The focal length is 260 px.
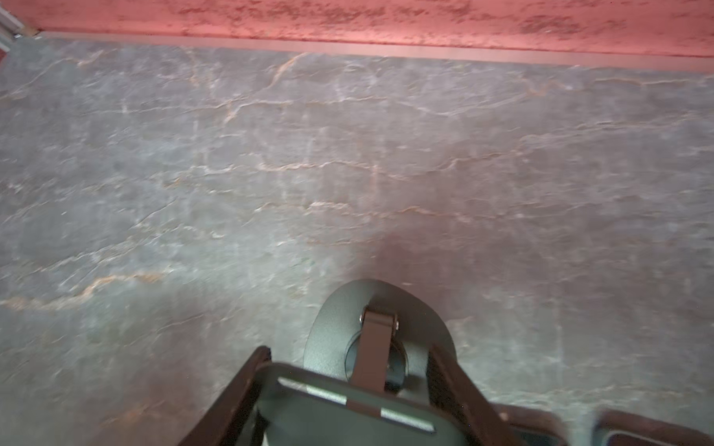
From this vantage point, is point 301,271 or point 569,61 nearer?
point 301,271

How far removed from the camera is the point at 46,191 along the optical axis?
0.27m

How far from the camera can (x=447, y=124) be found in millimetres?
245

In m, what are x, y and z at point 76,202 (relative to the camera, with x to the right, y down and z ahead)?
(-0.294, -0.020, 0.264)

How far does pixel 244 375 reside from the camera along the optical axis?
0.249ft

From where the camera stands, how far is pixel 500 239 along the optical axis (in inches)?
8.40

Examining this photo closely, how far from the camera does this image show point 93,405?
0.21 m

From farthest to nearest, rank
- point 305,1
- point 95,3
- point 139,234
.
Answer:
point 95,3 > point 305,1 > point 139,234

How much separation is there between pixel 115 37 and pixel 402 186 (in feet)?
1.39

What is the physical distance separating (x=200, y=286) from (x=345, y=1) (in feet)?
0.96

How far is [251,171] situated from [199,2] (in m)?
0.21

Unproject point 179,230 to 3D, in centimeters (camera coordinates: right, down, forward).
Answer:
(-16.8, 0.6, 24.3)

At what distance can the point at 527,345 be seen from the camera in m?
0.19

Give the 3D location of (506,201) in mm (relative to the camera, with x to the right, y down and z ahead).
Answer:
(121, -17, 221)

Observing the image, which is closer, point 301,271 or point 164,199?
point 301,271

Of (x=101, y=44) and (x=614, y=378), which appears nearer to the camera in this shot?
(x=614, y=378)

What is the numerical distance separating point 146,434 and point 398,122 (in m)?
0.32

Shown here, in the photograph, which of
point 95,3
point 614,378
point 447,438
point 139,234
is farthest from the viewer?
point 95,3

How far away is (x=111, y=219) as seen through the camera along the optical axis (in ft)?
0.83

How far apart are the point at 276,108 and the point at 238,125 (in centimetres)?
4.3

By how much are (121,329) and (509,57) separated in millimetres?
424

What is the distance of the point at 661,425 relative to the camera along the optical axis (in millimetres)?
174

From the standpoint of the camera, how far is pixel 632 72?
0.24 metres
